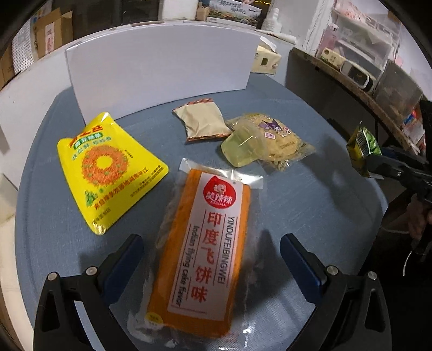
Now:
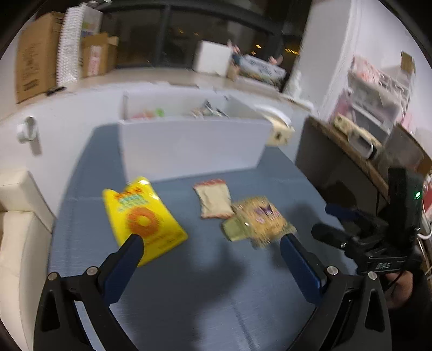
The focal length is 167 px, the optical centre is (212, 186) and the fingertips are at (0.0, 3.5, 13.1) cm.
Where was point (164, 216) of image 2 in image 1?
[133, 151]
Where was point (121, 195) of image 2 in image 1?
[75, 139]
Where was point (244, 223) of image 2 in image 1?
[248, 139]
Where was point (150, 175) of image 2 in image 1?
[114, 111]
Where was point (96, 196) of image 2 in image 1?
[52, 156]
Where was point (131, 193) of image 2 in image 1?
[88, 133]
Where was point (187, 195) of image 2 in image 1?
[165, 121]
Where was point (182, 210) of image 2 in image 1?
[159, 138]
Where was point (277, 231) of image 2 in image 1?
[293, 150]
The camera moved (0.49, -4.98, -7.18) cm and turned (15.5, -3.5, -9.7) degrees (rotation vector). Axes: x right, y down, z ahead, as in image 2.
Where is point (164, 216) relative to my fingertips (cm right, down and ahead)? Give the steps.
In image 1: (133, 151)
Lens distortion: too large to triangulate
Depth ≈ 23.2 cm
Right of the camera ≈ -7.1 cm
Down from the camera ≈ 4.4 cm
From the fingertips = (right, down, depth) − fingertips = (-7.1, 4.4, 23.2) − (0.0, 3.5, 13.1) = (-7.1, 0.9, 10.1) cm
Is that point where the fingertips would close? no
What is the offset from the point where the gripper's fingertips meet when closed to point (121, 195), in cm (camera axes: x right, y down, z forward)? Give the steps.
In image 1: (75, 139)
Lens distortion: too large to triangulate
Depth ≈ 22.2 cm
Right of the camera ≈ -13.7 cm
Down from the camera ≈ 1.2 cm
From the fingertips = (right, down, depth) − fingertips = (-13.7, 1.2, 22.2) − (0.0, 3.5, 13.1) = (-13.7, -2.3, 9.1) cm
Is that point where the fingertips would close? no
